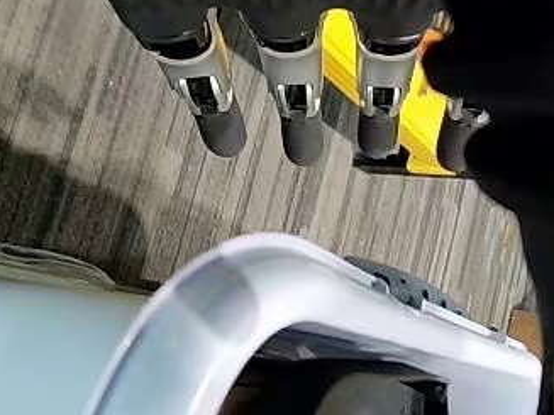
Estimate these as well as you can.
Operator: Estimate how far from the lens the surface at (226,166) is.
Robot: roughly 0.726 meters
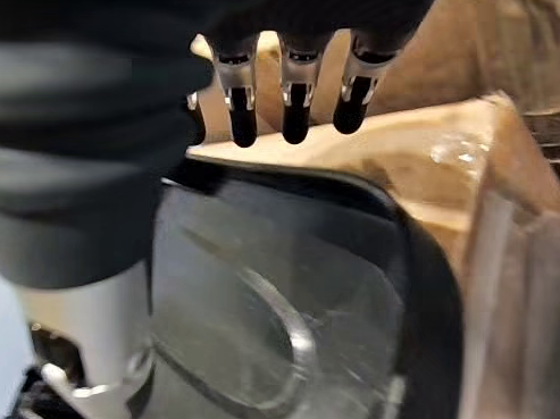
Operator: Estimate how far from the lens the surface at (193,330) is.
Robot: roughly 0.167 meters
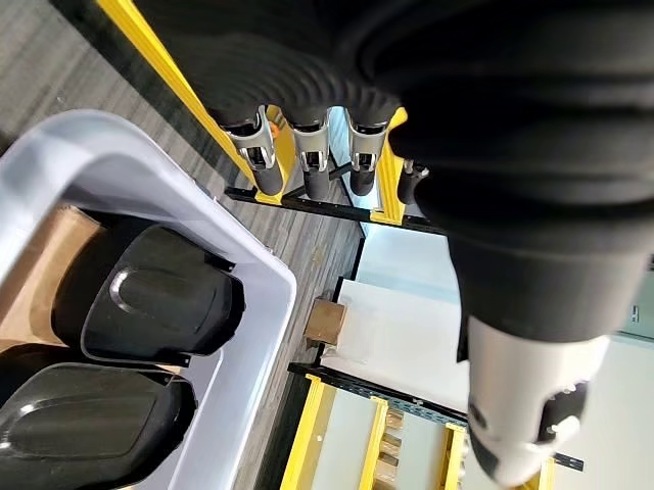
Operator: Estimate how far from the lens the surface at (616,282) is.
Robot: roughly 0.051 meters
